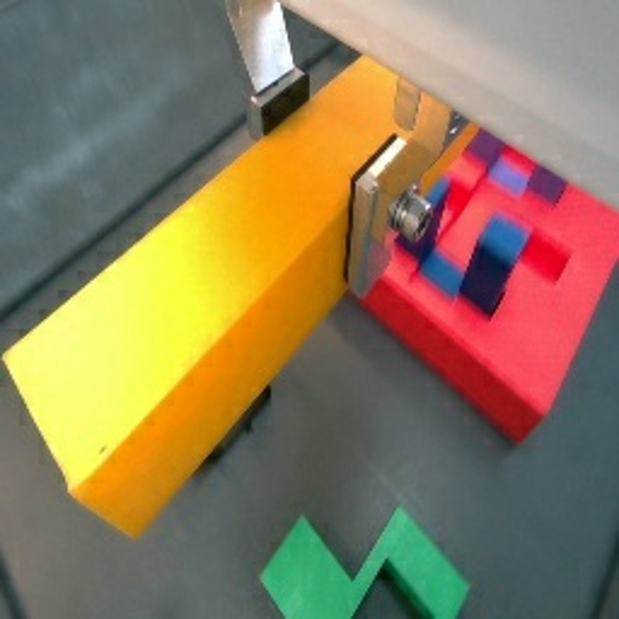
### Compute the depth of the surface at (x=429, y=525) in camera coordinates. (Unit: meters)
~0.306 meters

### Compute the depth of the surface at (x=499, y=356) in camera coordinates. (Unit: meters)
~0.308 meters

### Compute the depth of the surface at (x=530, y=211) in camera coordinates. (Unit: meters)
~0.376 meters

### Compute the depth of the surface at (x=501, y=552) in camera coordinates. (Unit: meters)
~0.296 meters

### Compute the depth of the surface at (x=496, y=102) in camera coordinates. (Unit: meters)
~0.062 meters

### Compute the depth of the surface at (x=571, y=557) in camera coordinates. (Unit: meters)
~0.292 meters

